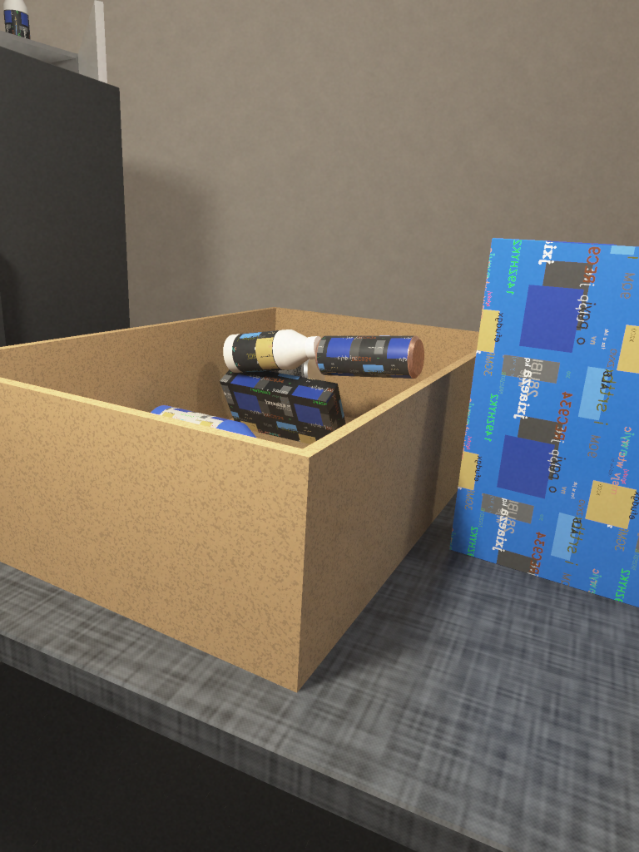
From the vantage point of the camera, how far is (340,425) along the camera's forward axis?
84.2 cm

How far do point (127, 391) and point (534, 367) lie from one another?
48.6 centimetres

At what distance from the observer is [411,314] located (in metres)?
3.133

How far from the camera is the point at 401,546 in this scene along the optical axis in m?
0.561

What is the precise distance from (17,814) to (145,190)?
2.426m

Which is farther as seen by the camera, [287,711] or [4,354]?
[4,354]

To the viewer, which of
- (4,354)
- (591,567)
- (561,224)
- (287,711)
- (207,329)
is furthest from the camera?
(561,224)

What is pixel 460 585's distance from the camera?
536mm

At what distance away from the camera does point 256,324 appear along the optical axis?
97.3cm

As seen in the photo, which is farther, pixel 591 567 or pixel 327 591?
pixel 591 567

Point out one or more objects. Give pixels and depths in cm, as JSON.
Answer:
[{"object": "bottle", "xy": [268, 350], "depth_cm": 79.5}]

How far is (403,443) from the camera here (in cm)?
50.6

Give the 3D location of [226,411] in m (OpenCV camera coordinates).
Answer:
(-0.148, -0.023, 0.945)

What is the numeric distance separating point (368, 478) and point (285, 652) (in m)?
0.136

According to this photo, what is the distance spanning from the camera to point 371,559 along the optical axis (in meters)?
0.488

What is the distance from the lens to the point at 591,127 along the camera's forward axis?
2.998m

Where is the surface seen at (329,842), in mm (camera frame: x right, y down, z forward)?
(18, 774, 1104)

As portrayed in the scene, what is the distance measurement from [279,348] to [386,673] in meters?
0.470
